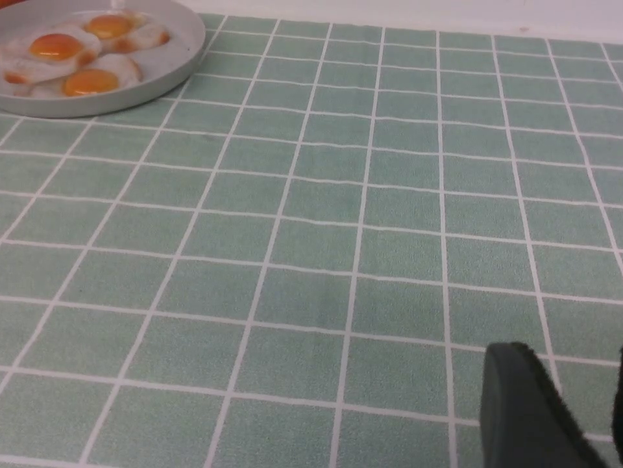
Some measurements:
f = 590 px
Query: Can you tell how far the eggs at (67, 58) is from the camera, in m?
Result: approximately 0.463 meters
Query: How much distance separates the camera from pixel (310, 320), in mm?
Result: approximately 293 millimeters
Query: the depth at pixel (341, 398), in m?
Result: approximately 0.260 meters
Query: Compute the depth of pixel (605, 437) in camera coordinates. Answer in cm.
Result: approximately 24.3 centimeters
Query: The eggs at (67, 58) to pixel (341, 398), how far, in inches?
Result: approximately 13.8 inches
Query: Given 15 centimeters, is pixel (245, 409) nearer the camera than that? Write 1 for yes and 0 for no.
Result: 0
